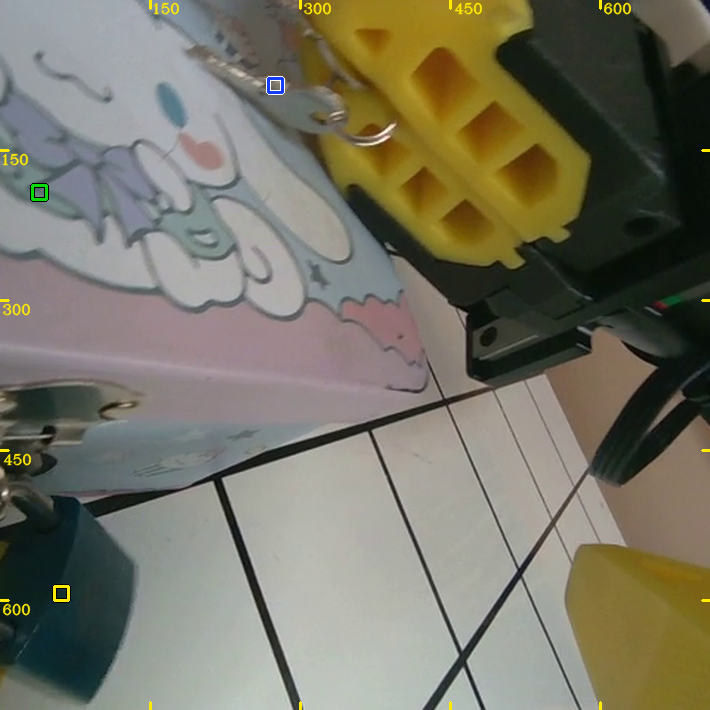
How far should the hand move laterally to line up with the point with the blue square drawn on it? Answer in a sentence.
That's 4 mm to the left.
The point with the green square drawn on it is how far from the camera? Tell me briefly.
Somewhere near 62 mm.
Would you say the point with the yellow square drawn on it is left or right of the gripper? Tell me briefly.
Should be left.
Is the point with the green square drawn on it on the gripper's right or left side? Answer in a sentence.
For the point with the green square drawn on it, it's left.
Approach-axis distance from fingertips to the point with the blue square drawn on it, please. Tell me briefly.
53 mm forward.
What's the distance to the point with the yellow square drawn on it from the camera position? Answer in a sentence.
I'd say 81 mm.
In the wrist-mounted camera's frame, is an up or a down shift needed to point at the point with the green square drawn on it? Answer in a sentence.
The answer is up.
